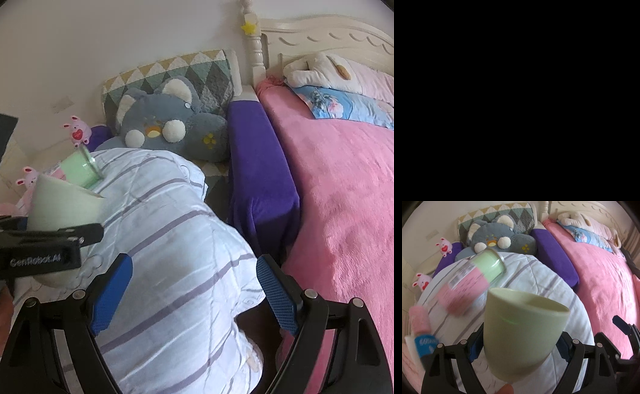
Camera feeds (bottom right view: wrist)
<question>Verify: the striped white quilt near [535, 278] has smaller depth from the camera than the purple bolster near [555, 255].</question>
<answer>Yes.</answer>
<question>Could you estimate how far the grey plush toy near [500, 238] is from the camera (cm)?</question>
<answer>The camera is 51.8 cm from the grey plush toy near [500, 238].</answer>
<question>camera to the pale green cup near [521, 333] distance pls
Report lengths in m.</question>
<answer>Its depth is about 0.054 m.</answer>
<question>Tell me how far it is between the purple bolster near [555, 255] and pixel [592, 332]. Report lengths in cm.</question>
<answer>Estimated: 42.6 cm.</answer>
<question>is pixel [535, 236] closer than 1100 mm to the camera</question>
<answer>Yes.</answer>
